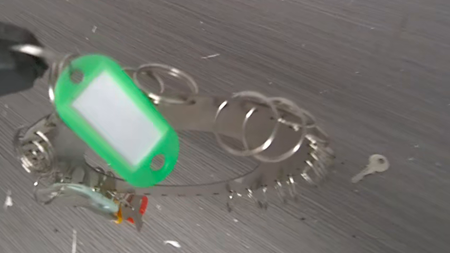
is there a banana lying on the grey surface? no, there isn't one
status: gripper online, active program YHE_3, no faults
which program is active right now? YHE_3
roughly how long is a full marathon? about 42 km
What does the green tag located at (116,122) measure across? 0.023 m
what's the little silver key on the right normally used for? opening a lock
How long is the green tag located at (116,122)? 0.049 m
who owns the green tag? can't tell from the photo
